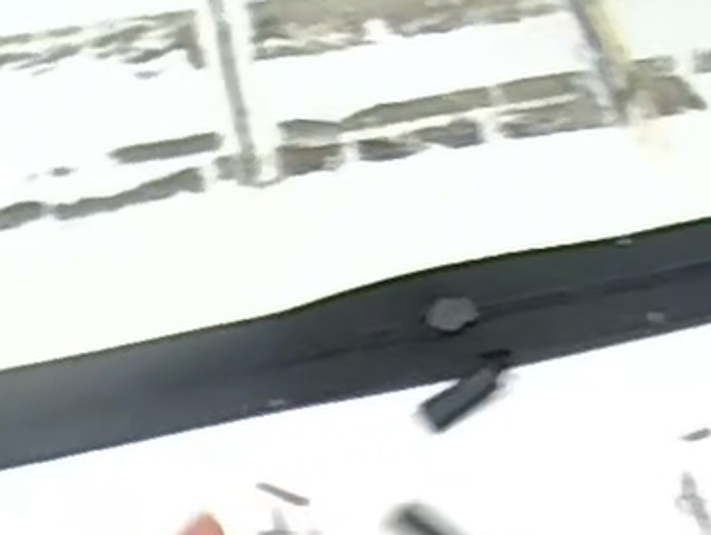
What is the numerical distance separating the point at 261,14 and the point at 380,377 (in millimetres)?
140

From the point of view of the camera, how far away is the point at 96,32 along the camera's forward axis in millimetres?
471

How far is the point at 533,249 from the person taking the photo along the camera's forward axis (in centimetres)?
43.2

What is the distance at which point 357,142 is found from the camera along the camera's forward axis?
45.5 centimetres

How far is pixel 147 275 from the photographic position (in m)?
0.42

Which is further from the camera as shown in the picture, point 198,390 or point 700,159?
point 700,159

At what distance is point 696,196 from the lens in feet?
1.48

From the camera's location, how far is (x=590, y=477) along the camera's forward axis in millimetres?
404

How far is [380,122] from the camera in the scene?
0.46m

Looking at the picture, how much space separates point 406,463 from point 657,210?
0.382 ft

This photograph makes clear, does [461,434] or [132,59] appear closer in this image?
[461,434]

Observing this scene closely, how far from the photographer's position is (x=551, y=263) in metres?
0.43

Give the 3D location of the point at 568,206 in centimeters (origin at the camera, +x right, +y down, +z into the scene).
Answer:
(6.6, -1.9, 44.2)

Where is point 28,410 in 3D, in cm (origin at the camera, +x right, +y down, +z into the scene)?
(-9.4, 4.1, 40.1)

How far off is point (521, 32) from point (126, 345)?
0.17 metres

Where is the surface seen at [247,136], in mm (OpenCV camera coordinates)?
(-35, -42, 453)

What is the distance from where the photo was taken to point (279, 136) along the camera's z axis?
45.3 centimetres

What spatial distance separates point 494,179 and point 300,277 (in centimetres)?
7.2

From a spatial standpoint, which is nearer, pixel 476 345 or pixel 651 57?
pixel 476 345

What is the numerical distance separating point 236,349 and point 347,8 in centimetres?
13.5

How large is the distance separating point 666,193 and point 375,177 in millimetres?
91
